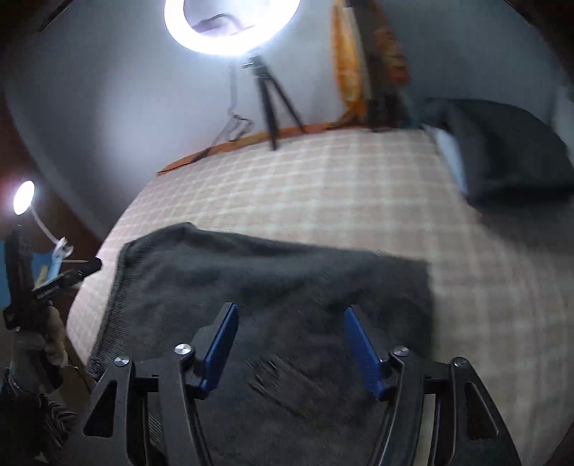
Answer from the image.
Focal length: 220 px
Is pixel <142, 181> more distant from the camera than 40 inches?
No
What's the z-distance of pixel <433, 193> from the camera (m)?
0.245 meters
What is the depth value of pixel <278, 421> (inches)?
5.0 inches
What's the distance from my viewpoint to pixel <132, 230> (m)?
0.448 meters
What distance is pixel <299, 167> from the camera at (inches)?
14.1 inches
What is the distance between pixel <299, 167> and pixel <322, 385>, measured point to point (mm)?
323 millimeters
